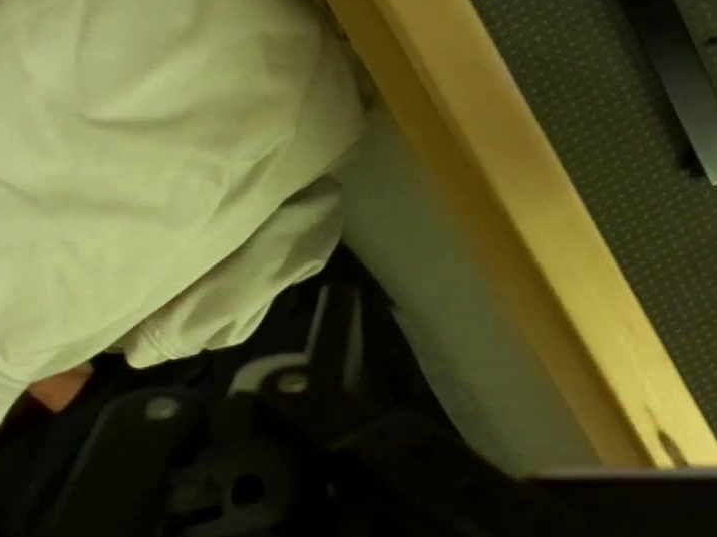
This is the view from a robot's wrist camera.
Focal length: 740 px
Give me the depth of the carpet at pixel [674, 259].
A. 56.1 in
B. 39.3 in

A.

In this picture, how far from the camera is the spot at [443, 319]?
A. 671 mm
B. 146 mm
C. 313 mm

C.

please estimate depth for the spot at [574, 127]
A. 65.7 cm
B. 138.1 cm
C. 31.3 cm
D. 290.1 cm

B.

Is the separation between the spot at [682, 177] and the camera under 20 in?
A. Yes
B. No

B.

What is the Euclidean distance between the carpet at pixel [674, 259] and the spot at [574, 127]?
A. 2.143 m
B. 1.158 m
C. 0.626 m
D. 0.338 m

D.

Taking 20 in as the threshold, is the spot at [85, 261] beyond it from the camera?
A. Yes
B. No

B.

